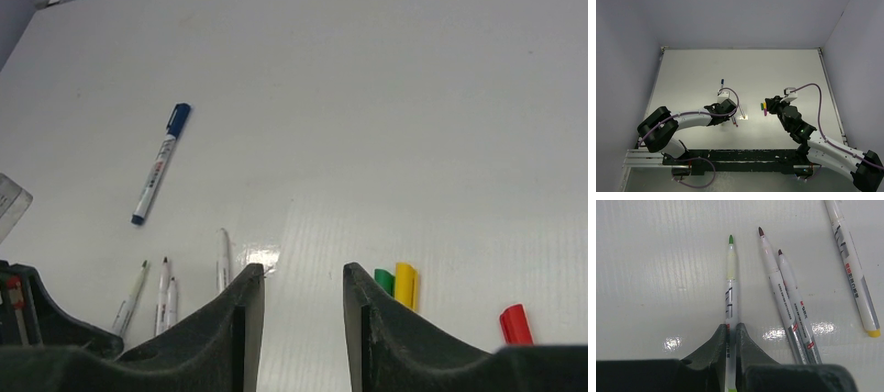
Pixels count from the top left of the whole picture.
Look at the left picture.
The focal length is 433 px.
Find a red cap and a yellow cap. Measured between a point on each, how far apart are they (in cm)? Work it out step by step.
Red cap: at (515, 323), depth ≈ 24.9 cm
Yellow cap: at (406, 285), depth ≈ 28.5 cm
Difference across the image ≈ 5.9 cm
Depth difference = 28.5 − 24.9 = 3.6 cm
Distance = √(difference across the image² + depth difference²) = √(5.9² + 3.6²) = 6.9 cm
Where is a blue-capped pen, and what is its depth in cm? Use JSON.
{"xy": [161, 157], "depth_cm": 43.6}
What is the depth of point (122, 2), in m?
0.636
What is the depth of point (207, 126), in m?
0.440
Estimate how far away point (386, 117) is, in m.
0.360
